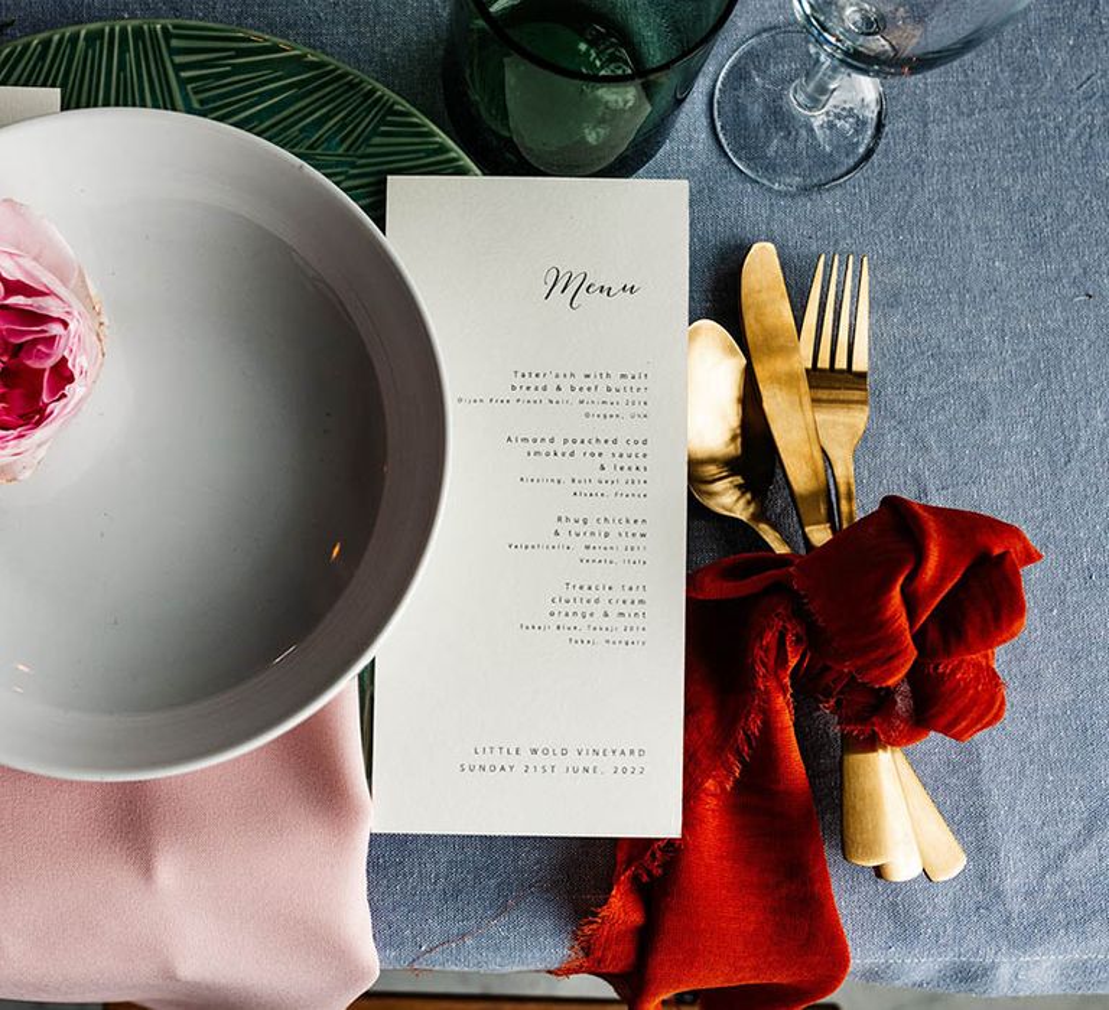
Going straight from the spoon bowl near column 727, row 432 to the menu card near column 546, row 512 covers 7 cm.
Measured point to point, the gold fork near column 870, row 766 and the wine glass base near column 784, row 123 are 22 cm apart.
From the viewpoint of this photo, the spoon bowl near column 727, row 432 is 57 cm away.
Seen from the camera, the menu card near column 546, row 512 lies at a depth of 56 cm.
From the lens, the gold fork is about 57 cm away.
The depth of the knife handle near column 875, row 810 is 56 cm.
The estimated depth of the wine glass base from the camera is 59 cm.
